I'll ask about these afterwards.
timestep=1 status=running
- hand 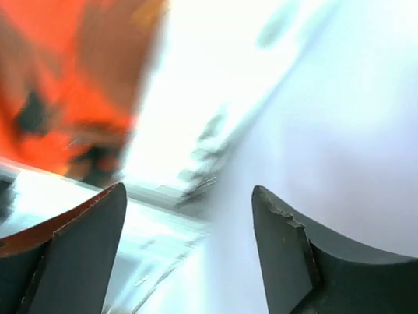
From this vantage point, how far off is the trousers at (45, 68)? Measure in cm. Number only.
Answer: 19.1
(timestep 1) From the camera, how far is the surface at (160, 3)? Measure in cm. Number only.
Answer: 17.2
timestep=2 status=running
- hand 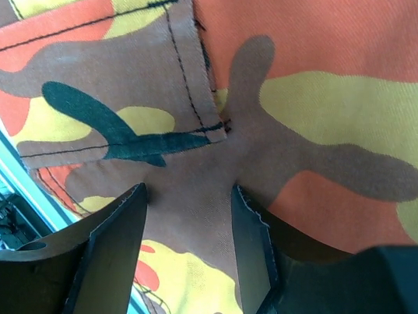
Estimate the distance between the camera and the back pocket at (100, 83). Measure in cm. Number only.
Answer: 11.6
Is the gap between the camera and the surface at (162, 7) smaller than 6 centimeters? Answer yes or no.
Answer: no
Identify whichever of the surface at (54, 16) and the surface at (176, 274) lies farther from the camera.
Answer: surface at (176, 274)
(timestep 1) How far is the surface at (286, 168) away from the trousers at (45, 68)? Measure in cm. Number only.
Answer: 17.8
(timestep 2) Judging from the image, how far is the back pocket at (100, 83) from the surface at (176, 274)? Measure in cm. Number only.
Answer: 13.7
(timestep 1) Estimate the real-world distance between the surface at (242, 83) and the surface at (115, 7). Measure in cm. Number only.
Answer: 9.5
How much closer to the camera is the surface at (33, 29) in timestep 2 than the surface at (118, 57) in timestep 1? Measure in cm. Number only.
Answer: 7.8
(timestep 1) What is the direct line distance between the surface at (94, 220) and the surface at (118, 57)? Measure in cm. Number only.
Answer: 12.1
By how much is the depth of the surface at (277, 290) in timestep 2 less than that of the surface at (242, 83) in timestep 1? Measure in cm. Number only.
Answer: 15.2
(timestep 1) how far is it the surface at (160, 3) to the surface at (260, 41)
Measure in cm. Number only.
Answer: 6.7
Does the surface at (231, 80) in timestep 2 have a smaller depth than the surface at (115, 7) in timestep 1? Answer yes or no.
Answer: yes
